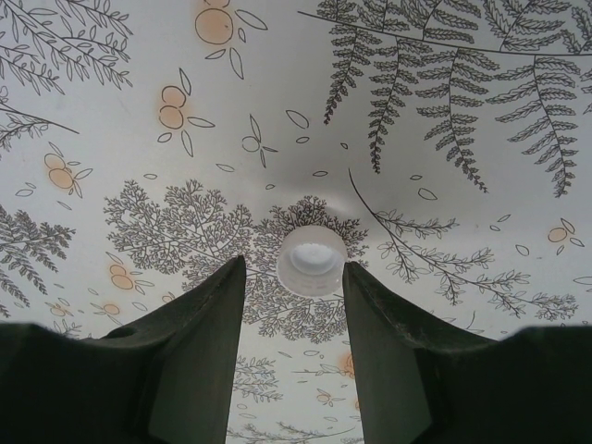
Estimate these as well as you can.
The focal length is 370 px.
Operator: which direction should the gripper slide sideways so it gets farther from the fern-and-flower printed cloth at pixel <178, 133>? Format: JSON
Robot: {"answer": "right"}
Operator: Relative position in the image: is the fern-and-flower printed cloth at pixel <178, 133> right or left of the white cap at pixel <313, 253>? Format: JSON
Robot: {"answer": "left"}
Operator: To reach the fern-and-flower printed cloth at pixel <178, 133> in this image, which way should the white cap at pixel <313, 253> go vertically? Format: JSON
Robot: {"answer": "up"}
